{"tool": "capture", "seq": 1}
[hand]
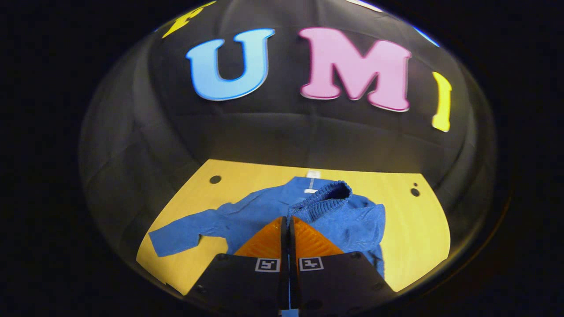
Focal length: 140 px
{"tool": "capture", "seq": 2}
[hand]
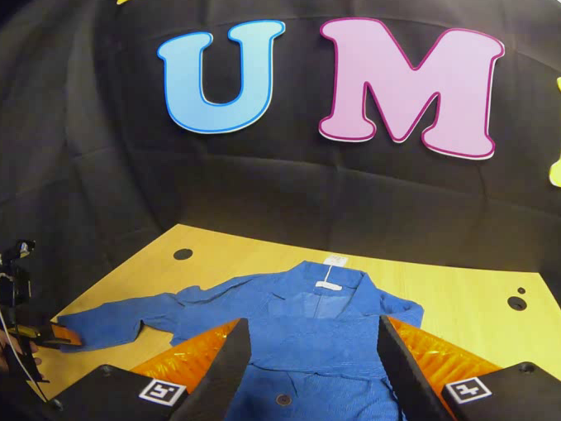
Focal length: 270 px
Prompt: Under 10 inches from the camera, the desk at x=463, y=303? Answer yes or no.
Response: No

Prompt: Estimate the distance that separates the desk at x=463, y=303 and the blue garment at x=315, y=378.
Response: 14.8 inches

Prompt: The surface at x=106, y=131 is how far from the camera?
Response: 26.5 inches

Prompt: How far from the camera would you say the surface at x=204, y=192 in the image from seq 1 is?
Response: 19.0 inches

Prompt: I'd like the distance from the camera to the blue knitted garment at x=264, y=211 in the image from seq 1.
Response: 16.0 inches

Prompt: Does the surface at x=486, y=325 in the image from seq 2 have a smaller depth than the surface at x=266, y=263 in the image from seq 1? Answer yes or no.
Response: No

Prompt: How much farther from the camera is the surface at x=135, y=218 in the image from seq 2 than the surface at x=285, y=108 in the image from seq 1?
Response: 16.4 inches

